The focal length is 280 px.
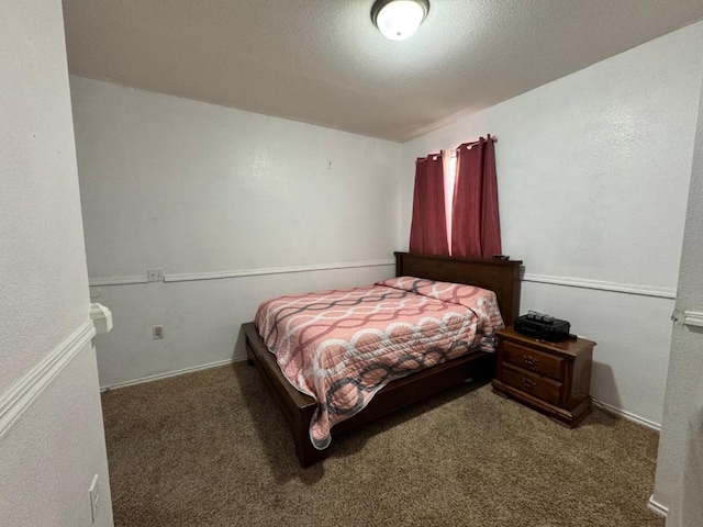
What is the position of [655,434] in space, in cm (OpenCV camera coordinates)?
(196, 110, 183)

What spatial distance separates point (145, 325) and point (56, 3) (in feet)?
7.40

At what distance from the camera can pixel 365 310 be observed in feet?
7.79

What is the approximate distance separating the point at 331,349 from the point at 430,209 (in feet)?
7.45

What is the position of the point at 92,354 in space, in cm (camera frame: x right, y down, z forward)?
(-103, 36, 114)

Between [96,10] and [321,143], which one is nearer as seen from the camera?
[96,10]

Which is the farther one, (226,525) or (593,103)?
(593,103)

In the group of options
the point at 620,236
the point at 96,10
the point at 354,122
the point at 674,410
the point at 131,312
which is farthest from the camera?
the point at 354,122

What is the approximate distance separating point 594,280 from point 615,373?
0.68m

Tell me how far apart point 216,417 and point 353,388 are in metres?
1.07

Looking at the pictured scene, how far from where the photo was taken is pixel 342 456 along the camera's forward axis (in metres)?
1.65

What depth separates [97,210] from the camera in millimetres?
2268

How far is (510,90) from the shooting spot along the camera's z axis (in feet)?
7.98

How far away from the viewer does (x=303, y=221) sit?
10.4 ft

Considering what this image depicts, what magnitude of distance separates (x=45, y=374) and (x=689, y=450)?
1.59 meters

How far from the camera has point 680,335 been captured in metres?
1.18

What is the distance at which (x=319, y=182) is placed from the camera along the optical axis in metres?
3.22

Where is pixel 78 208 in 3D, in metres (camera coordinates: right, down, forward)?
(-1.02, -0.21, 1.06)

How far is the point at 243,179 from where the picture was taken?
2.80 metres

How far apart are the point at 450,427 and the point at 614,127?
236 cm

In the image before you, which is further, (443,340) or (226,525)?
(443,340)

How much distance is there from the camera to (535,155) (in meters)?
2.44

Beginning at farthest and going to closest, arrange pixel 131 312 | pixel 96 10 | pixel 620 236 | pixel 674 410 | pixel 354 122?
pixel 354 122
pixel 131 312
pixel 620 236
pixel 96 10
pixel 674 410
